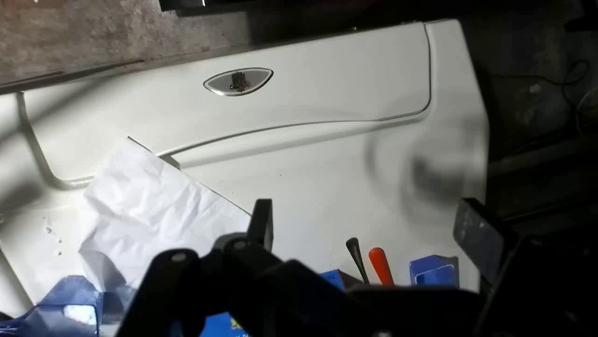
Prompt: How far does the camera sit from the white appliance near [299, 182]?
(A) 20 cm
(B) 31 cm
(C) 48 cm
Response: C

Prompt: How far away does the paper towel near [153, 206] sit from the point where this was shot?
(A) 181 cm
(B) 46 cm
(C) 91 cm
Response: B

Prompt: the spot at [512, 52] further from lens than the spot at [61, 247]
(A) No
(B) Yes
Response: B

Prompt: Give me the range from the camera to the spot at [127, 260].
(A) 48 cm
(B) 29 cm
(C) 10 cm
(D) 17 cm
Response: A

